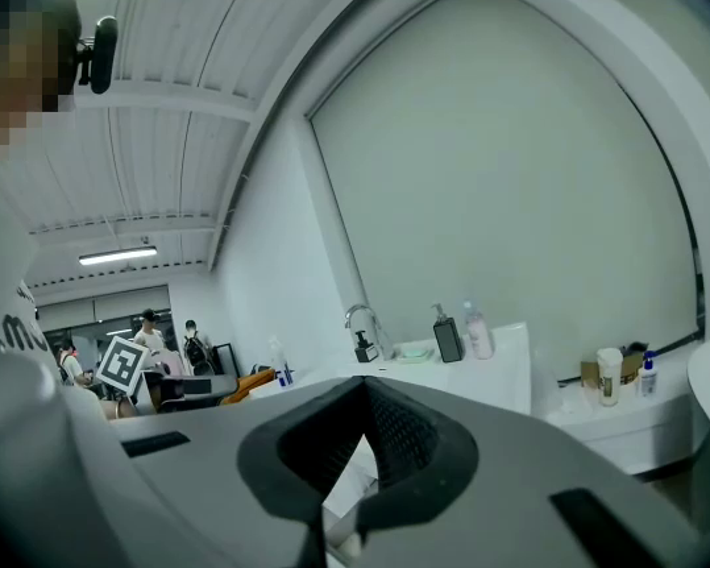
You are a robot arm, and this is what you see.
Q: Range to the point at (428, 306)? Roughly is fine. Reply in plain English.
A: Roughly 87 centimetres.
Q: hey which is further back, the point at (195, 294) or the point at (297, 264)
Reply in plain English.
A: The point at (195, 294).
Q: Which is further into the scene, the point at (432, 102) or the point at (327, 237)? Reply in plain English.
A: The more distant is the point at (327, 237).
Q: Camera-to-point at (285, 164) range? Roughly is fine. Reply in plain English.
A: It's 127 centimetres away.
